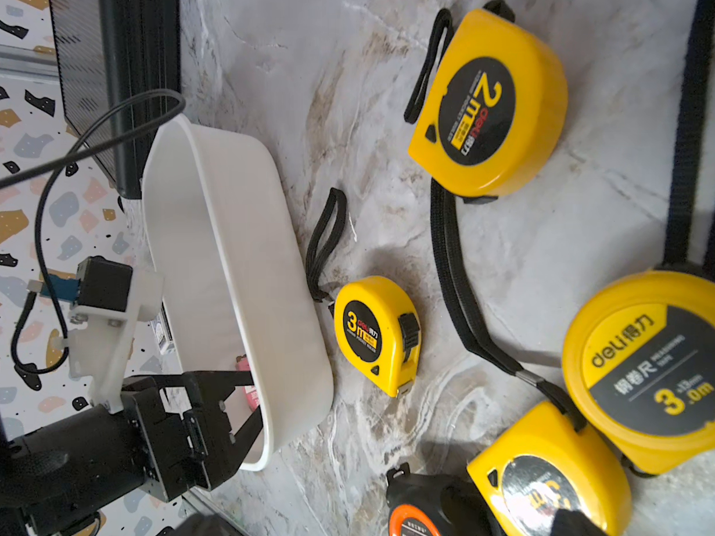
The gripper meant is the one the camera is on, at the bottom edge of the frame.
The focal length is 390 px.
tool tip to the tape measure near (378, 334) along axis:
12 cm
